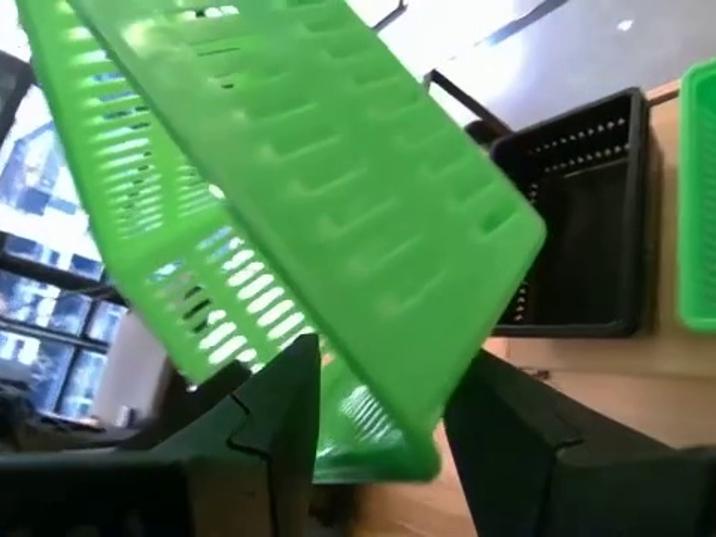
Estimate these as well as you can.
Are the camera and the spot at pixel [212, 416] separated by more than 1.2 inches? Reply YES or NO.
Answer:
YES
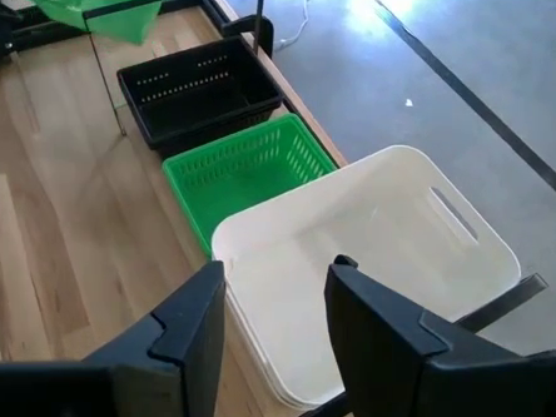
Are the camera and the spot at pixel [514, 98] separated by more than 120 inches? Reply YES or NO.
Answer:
NO
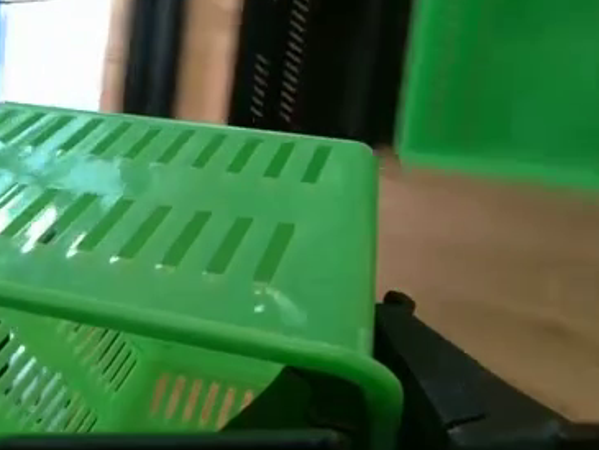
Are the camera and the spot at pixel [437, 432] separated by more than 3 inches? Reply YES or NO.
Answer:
NO
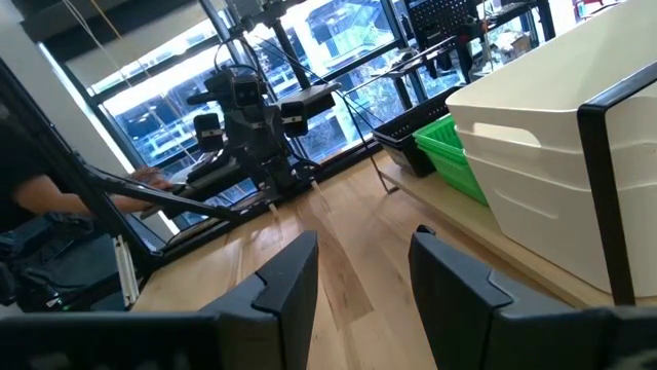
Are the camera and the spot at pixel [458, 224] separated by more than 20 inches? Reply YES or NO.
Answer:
NO
